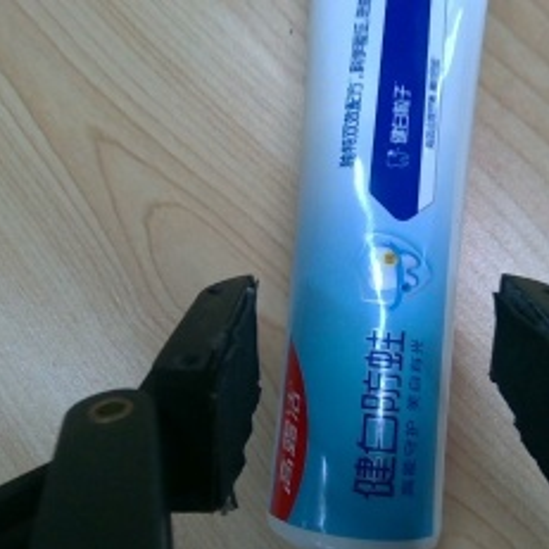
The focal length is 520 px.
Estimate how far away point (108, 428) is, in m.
0.063
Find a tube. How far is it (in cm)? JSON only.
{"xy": [388, 215], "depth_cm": 11.1}
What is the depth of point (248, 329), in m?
0.089
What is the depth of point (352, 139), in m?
0.116
